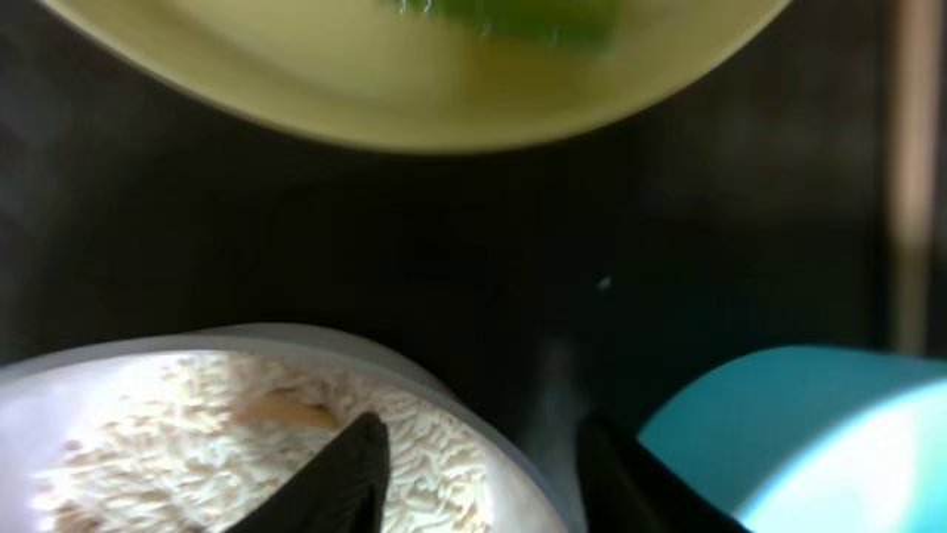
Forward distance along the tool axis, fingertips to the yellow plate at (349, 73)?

Along the gripper's pointing direction, the yellow plate at (349, 73) lies ahead of the fingertips by 3.0 centimetres.

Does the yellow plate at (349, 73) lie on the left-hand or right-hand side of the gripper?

The yellow plate at (349, 73) lies to the gripper's left.

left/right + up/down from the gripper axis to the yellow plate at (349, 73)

To center the yellow plate at (349, 73) on the tool axis, the gripper moves 2.4 centimetres to the left and 6.5 centimetres up.

